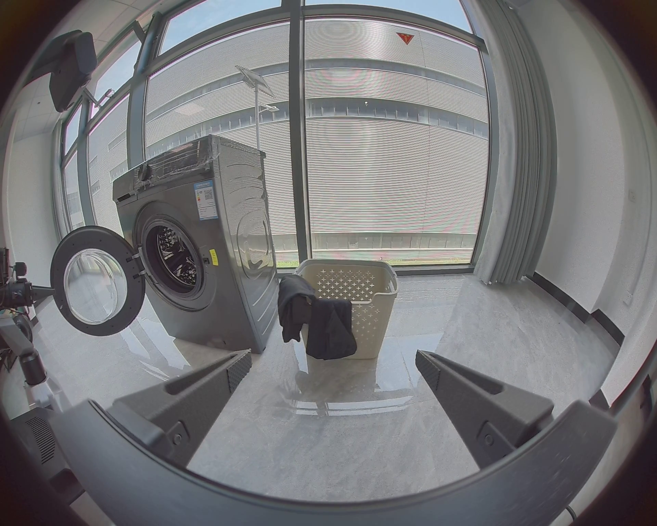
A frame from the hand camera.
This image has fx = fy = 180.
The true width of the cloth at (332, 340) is 0.139 m.
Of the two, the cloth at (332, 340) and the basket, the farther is the basket.
